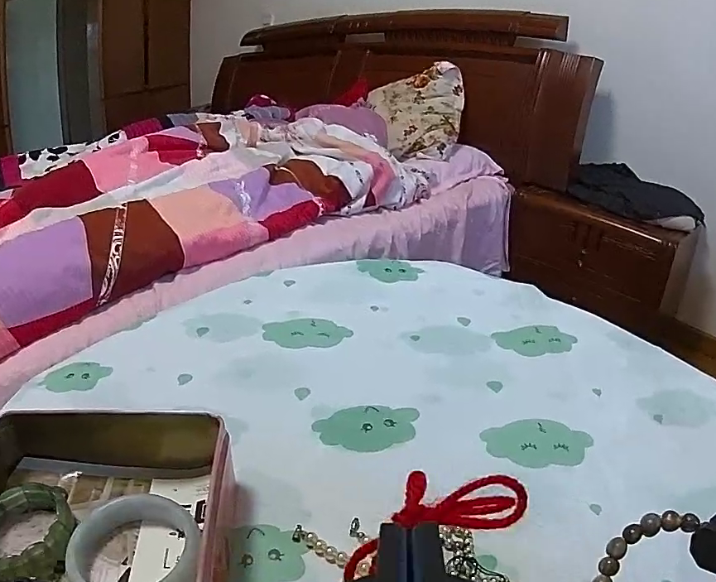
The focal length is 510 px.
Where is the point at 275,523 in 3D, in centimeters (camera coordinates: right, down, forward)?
(-4.5, 11.9, 24.3)

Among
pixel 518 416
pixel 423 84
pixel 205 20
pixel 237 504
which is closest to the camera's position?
pixel 237 504

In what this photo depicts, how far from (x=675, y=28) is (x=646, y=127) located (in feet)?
1.29

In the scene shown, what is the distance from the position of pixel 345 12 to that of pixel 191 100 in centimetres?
159.8

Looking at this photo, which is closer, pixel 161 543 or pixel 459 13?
pixel 161 543

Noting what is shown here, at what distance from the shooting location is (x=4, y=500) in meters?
0.22

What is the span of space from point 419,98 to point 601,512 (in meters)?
1.65

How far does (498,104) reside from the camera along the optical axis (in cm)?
161.7

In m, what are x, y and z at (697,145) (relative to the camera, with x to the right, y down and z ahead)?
(1.090, -0.555, 1.382)

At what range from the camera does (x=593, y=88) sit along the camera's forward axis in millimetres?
1457

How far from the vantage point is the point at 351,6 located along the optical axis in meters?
2.21

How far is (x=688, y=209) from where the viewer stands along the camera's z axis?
1.34m

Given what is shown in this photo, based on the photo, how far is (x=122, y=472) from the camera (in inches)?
10.49

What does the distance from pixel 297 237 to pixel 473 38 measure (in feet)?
3.83

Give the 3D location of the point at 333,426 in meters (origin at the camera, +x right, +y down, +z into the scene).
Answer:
(-0.016, 0.085, 0.313)

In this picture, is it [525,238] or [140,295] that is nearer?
[140,295]

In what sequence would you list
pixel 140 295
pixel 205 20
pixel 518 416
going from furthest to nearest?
pixel 205 20
pixel 140 295
pixel 518 416

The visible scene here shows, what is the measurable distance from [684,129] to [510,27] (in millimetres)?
684

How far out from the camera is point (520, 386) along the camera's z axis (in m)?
0.35

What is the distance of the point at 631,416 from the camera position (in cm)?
31.1

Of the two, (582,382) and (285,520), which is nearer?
(285,520)

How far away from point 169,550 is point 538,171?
5.254 ft

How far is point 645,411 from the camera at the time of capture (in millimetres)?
316
